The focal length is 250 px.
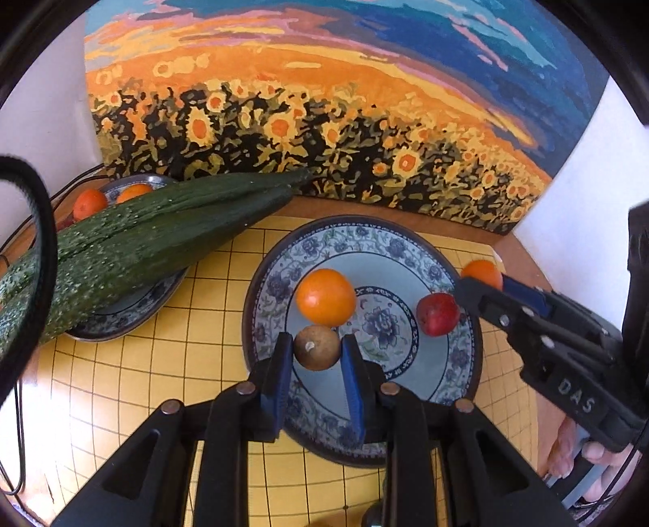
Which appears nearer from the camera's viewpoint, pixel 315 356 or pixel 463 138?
pixel 315 356

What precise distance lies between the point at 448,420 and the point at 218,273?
15.6 centimetres

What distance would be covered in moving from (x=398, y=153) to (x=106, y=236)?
0.221 metres

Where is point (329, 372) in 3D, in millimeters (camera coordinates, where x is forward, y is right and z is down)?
(141, 10, 58)

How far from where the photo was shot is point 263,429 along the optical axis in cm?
6.7

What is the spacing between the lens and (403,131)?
16.4 centimetres

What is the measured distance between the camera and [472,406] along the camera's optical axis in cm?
6.2

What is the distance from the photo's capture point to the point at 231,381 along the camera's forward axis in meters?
0.132

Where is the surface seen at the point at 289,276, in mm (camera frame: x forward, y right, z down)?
(162, -16, 0)

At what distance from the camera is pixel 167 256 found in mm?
115

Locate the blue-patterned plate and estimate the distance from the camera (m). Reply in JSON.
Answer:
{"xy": [467, 357], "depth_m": 0.157}

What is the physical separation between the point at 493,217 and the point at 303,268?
25.8 cm

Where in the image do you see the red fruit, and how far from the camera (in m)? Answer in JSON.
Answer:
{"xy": [437, 314], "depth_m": 0.149}

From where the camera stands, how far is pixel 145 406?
11.0 cm

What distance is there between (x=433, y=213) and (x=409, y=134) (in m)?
0.105

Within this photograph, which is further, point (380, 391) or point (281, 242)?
point (281, 242)

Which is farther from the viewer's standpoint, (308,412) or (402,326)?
(402,326)

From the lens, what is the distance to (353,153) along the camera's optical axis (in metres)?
0.183

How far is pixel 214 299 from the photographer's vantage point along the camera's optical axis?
0.154 meters

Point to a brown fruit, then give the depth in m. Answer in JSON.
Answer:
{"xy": [316, 348], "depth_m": 0.112}
